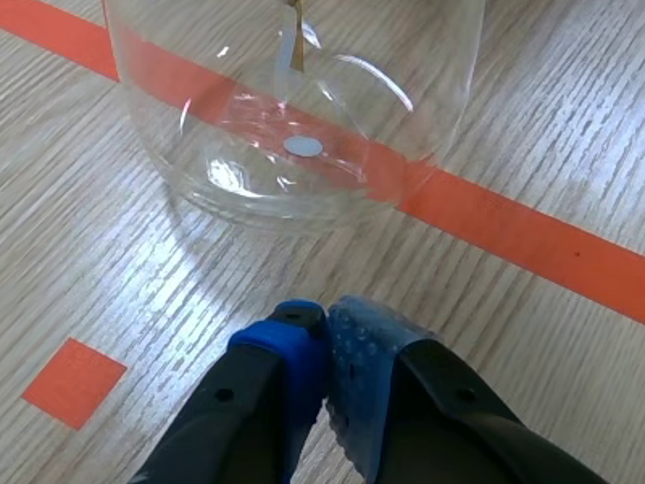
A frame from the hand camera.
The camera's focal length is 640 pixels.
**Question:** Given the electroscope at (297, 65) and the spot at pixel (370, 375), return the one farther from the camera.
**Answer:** the electroscope at (297, 65)

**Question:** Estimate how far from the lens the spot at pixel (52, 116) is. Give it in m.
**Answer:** 0.214 m

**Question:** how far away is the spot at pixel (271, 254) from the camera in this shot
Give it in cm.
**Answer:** 17.8 cm

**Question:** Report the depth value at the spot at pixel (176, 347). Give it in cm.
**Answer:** 16.2 cm

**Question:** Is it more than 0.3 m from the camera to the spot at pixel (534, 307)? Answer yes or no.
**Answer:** no

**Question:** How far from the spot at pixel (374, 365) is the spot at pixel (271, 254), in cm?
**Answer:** 8.0 cm

